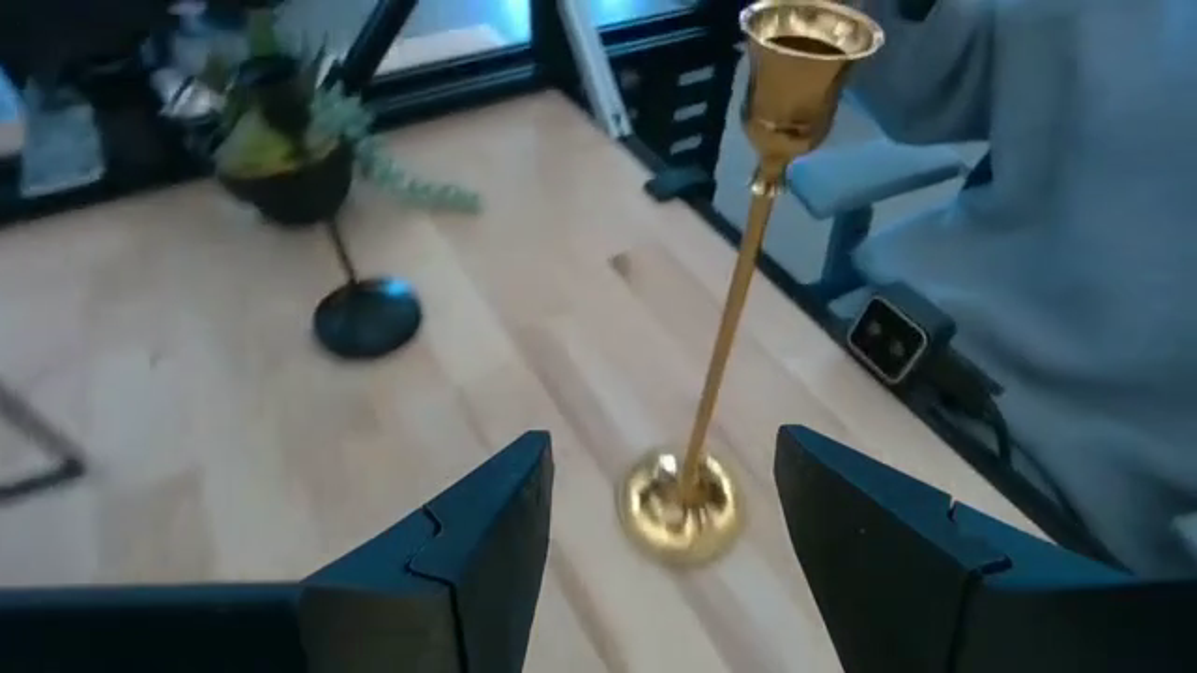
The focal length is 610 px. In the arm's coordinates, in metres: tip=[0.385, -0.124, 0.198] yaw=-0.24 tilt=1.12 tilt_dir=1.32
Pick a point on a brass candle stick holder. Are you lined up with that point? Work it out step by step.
Brass candle stick holder: at (689, 505)
Where the gripper would land if lowered vertically: below the image
Error right in the image ≈ 0.037 m
Error up in the image ≈ 0.092 m
Image right, in the arm's axes = (cos(yaw), sin(yaw)) = (cos(-0.24), sin(-0.24)) = (0.971, -0.238)
Image up, in the arm's axes = (-sin(yaw), cos(yaw)) = (0.238, 0.971)
Move = error right × image right + error up × image up = 0.037 × (0.971, -0.238) + 0.092 × (0.238, 0.971) = (0.058, 0.081) m
New position = tip + move = (0.385, -0.124) + (0.058, 0.081) = (0.443, -0.043) m
Distance to move = √(0.058² + 0.081²) = 0.100 m
Lined up (within 0.02 m)? 0.100 ≥ 0.02, so no
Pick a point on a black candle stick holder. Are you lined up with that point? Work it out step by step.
Black candle stick holder: at (365, 313)
Where the gripper would land if lowered vertically: below the image
Error right in the image ≈ -0.159 m
Error up in the image ≈ 0.222 m
Image right, in the arm's axes = (cos(yaw), sin(yaw)) = (cos(-0.24), sin(-0.24)) = (0.971, -0.238)
Image up, in the arm's axes = (-sin(yaw), cos(yaw)) = (0.238, 0.971)
Move = error right × image right + error up × image up = -0.159 × (0.971, -0.238) + 0.222 × (0.238, 0.971) = (-0.102, 0.253) m
New position = tip + move = (0.385, -0.124) + (-0.102, 0.253) = (0.283, 0.129) m
Distance to move = √((-0.102)² + 0.253²) = 0.273 m
Lined up (within 0.02 m)? 0.273 ≥ 0.02, so no
